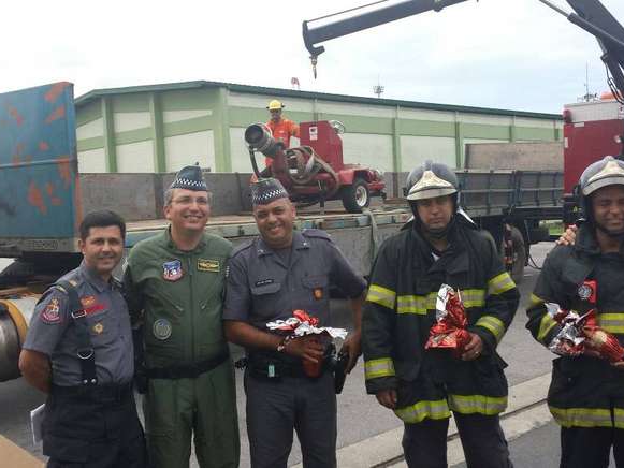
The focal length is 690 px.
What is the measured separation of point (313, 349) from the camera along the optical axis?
301 cm

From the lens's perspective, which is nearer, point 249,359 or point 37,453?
point 249,359

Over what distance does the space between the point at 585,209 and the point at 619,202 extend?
0.52ft

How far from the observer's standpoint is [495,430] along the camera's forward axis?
2.98 m

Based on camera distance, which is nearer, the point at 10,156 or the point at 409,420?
the point at 409,420

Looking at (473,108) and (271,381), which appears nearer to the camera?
(271,381)

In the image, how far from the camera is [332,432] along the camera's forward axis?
3.18m

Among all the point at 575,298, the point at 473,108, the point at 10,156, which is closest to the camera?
the point at 575,298

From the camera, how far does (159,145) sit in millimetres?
25008

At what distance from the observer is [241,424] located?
5.14 meters

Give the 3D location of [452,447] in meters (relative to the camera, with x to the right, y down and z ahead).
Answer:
(0.92, 1.39, 4.50)

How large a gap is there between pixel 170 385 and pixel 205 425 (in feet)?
0.81

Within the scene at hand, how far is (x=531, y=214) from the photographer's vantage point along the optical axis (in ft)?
38.2

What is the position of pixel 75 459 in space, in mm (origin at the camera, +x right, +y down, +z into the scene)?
(-954, 913, 2824)

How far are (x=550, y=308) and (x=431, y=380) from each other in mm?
586

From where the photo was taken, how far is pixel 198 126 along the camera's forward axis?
23.5 meters

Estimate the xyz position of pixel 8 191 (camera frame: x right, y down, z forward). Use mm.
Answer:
(-2623, -367, 6054)

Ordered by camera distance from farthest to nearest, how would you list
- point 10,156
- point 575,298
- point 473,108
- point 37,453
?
point 473,108 > point 10,156 > point 37,453 > point 575,298

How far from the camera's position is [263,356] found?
314 centimetres

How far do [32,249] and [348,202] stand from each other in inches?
186

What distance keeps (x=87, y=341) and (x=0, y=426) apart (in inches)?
117

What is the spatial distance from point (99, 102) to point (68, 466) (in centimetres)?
2508

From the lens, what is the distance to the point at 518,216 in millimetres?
11408
